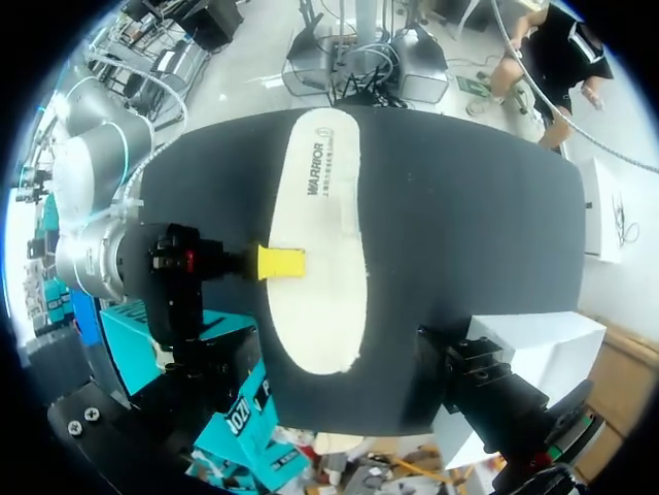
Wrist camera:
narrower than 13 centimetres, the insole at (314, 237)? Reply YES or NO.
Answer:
YES
